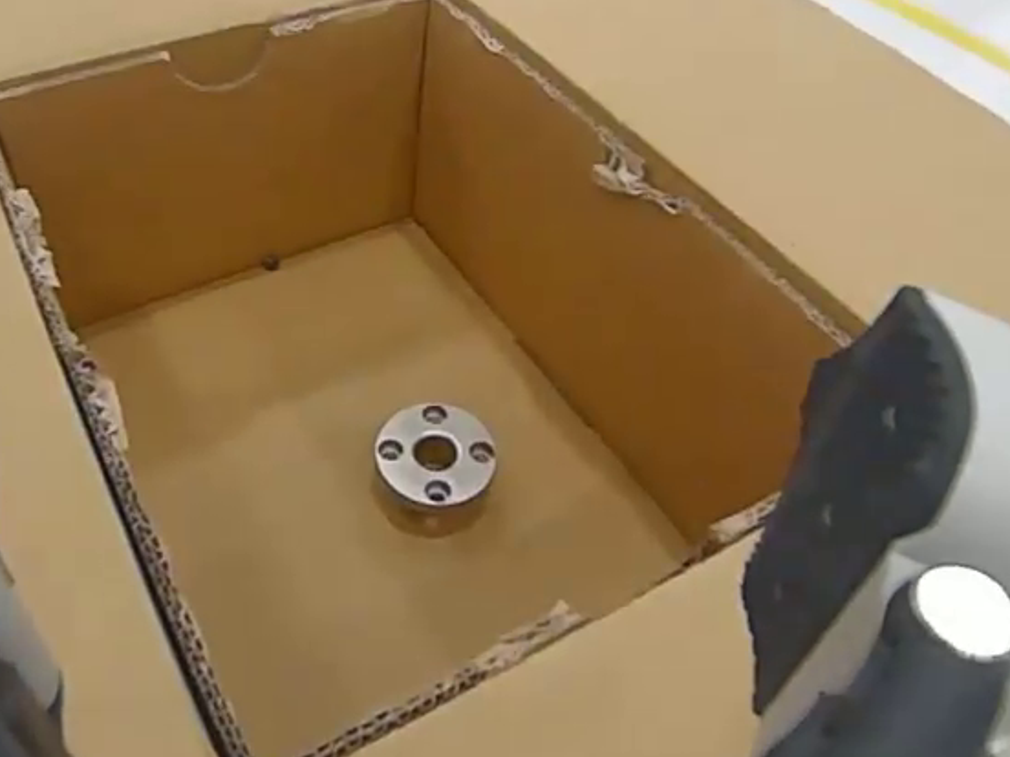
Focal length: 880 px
Estimate the round metal flange seen at (438, 458)'s real width, not how big it looks in the image.
A: 88mm
B: 55mm
C: 22mm
D: 35mm

B

